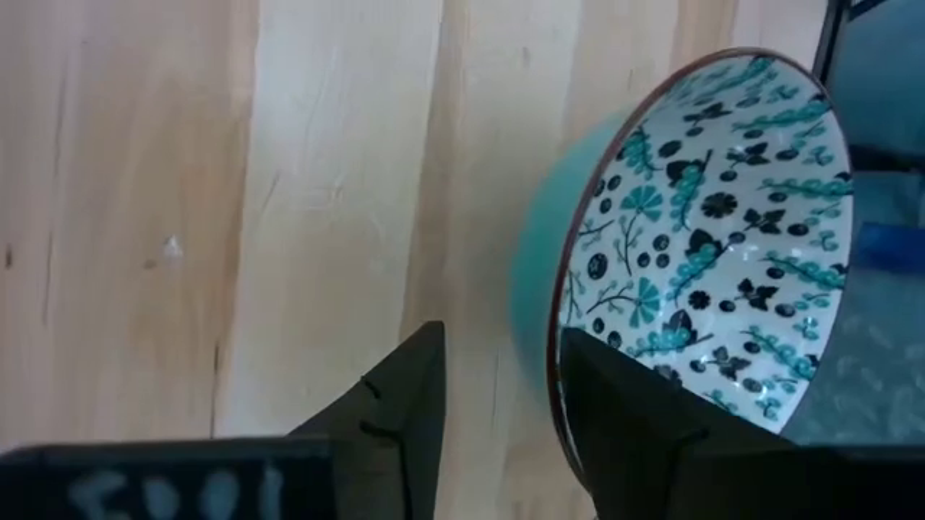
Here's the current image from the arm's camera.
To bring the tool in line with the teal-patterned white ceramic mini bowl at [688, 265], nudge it right.
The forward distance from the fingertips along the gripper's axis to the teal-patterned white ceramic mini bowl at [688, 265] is 55 millimetres.
